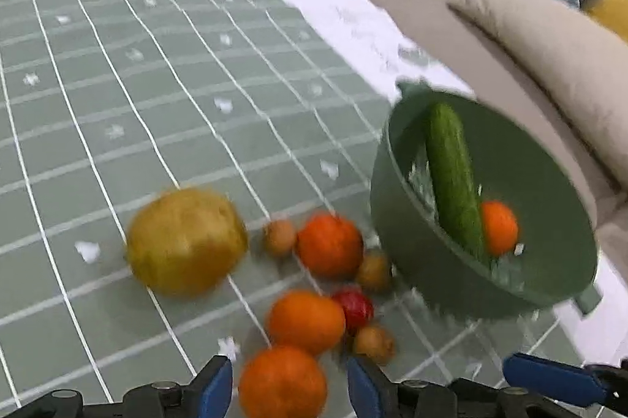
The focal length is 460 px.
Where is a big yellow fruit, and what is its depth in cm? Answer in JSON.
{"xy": [186, 250], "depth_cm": 22.8}
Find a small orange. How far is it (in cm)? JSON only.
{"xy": [498, 228], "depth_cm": 34.2}
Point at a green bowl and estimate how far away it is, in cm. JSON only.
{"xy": [410, 228], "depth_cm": 26.6}
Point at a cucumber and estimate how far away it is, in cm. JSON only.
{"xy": [453, 179], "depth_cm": 32.9}
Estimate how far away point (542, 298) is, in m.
0.248
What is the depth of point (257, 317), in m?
0.278
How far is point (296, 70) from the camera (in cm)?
42.8
